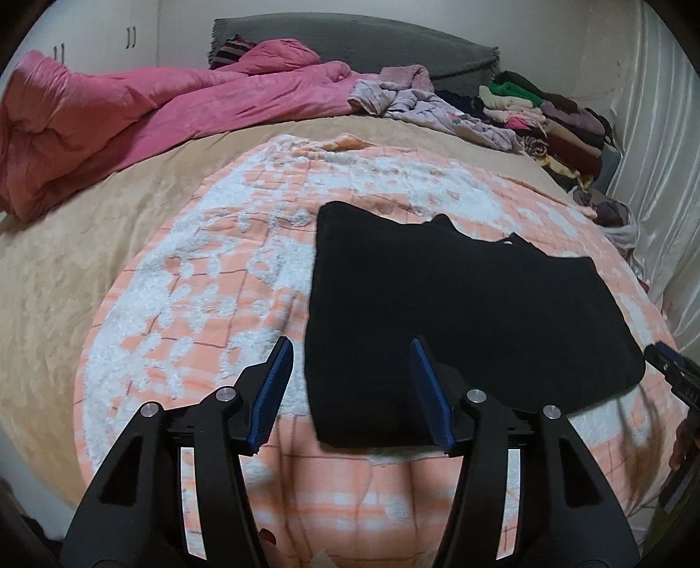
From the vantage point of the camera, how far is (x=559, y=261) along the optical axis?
12.33 inches

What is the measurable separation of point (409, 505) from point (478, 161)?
0.792 meters

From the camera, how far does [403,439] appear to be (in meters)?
0.143

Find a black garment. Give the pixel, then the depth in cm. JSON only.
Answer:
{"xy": [460, 306], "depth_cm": 21.8}

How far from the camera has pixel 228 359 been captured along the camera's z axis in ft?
0.594

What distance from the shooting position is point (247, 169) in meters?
0.411

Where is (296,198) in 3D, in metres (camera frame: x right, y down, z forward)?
(-0.071, -0.108, 0.346)

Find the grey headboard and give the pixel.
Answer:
(350, 39)

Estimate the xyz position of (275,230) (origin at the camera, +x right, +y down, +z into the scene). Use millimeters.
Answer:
(-82, -52, 286)

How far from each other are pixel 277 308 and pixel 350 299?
0.197ft

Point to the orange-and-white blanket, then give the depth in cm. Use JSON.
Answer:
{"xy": [197, 284], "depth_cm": 22.8}

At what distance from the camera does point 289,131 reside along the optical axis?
0.613m

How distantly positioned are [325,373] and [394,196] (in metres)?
0.267

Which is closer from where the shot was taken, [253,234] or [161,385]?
[161,385]

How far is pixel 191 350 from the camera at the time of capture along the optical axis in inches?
7.15

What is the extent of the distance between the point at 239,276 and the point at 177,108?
0.677 m

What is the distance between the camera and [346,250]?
0.775 ft

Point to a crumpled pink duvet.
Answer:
(131, 127)

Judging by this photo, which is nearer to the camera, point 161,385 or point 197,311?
point 161,385

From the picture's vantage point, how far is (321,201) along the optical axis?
0.320 m

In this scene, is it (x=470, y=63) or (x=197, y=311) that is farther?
(x=470, y=63)
